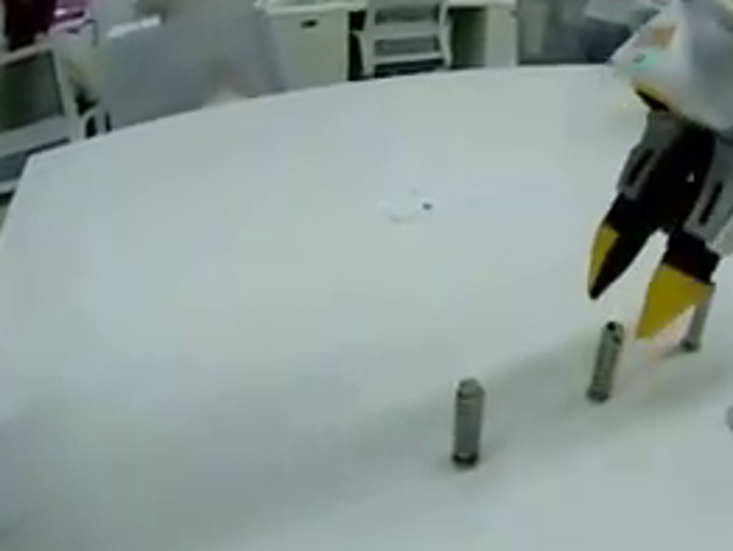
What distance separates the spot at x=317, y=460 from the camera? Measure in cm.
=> 33.8 centimeters
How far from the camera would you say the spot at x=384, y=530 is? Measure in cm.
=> 29.2 centimeters
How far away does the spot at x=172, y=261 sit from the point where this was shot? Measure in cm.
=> 56.4 centimeters
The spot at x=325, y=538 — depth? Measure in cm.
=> 29.1 centimeters
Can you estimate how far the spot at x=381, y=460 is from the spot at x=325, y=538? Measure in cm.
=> 6.2 centimeters
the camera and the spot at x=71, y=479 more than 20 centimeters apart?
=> yes
